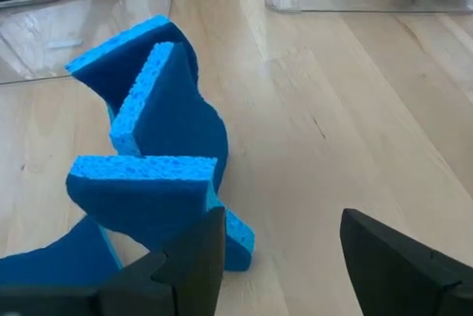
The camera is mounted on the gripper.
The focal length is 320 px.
[request] Relative to the hand, does the sponges at (152,146) fall on the left or right?
[reply] Left
[request] What forward advance puts the fingertips level with the sponges at (152,146)?
[reply] 55 millimetres
